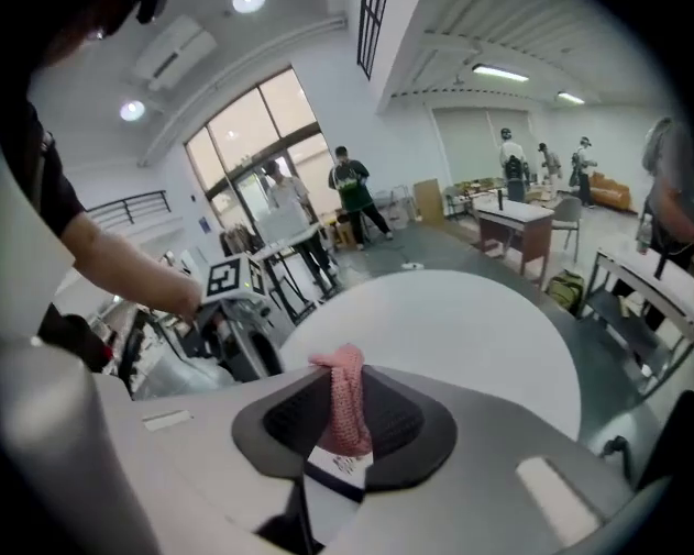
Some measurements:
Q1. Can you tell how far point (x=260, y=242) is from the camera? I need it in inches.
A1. Around 154.9 inches

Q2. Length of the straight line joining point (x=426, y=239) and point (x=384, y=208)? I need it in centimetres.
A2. Around 125.6 centimetres

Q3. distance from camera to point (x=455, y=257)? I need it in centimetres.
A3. Around 161.5 centimetres

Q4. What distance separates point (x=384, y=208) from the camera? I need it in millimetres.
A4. Around 3186 millimetres

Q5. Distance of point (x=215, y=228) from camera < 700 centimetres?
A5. Yes

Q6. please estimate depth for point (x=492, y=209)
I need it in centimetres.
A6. Around 116.4 centimetres

